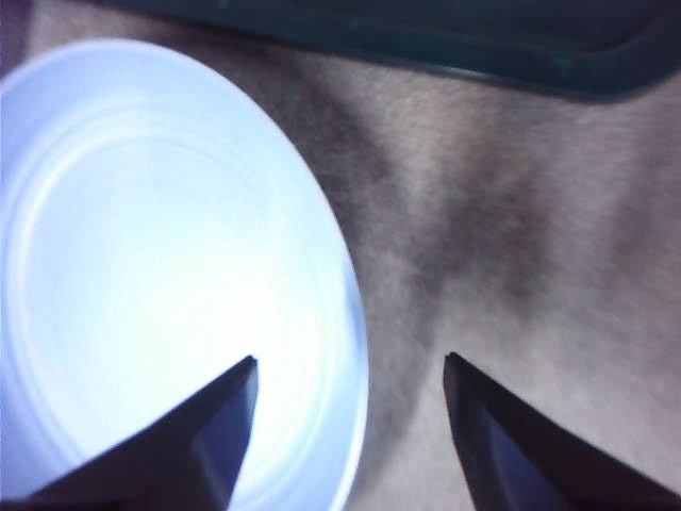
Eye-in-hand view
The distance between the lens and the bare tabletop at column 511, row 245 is 5.5 in.
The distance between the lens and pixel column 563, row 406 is 5.4 in.
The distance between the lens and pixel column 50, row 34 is 8.1 in.
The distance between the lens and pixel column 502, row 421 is 3.4 in.
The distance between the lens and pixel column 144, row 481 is 2.7 in.
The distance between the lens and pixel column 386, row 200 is 6.0 in.
